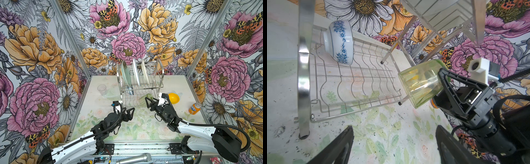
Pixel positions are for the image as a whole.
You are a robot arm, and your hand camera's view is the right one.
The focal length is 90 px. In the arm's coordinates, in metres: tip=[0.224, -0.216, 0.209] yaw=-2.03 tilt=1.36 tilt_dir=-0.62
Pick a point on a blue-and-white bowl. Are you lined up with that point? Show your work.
Blue-and-white bowl: at (341, 42)
Where the gripper would land if it went straight down: (338, 163)
Gap right in the picture ≈ -0.110 m (measured in the arm's xy plane; from this camera angle, the point appears right of the landing spot)
Gap up in the picture ≈ 0.183 m
Picture right, in the arm's axes = (cos(yaw), sin(yaw)) = (cos(-2.03), sin(-2.03)) = (-0.443, -0.896)
Picture up, in the arm's axes = (-sin(yaw), cos(yaw)) = (0.896, -0.443)
Move = gap right × picture right + gap up × picture up = -0.110 × (-0.443, -0.896) + 0.183 × (0.896, -0.443) = (0.213, 0.017) m
Goal = tip + move = (0.224, -0.216) + (0.213, 0.017) = (0.437, -0.199) m
Length of the move = √(0.213² + 0.017²) = 0.214 m
Lined up (within 0.02 m)? 0.214 ≥ 0.02, so no
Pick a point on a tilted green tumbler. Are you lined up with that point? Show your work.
Tilted green tumbler: at (419, 84)
Where the gripper would land if it went straight down: (338, 163)
Gap right in the picture ≈ 0.057 m
Gap up in the picture ≈ 0.094 m
Picture right, in the arm's axes = (cos(yaw), sin(yaw)) = (cos(-2.03), sin(-2.03)) = (-0.443, -0.896)
Picture up, in the arm's axes = (-sin(yaw), cos(yaw)) = (0.896, -0.443)
Move = gap right × picture right + gap up × picture up = 0.057 × (-0.443, -0.896) + 0.094 × (0.896, -0.443) = (0.059, -0.093) m
Goal = tip + move = (0.224, -0.216) + (0.059, -0.093) = (0.283, -0.309) m
Length of the move = √(0.059² + (-0.093)²) = 0.110 m
Lined up (within 0.02 m)? 0.110 ≥ 0.02, so no
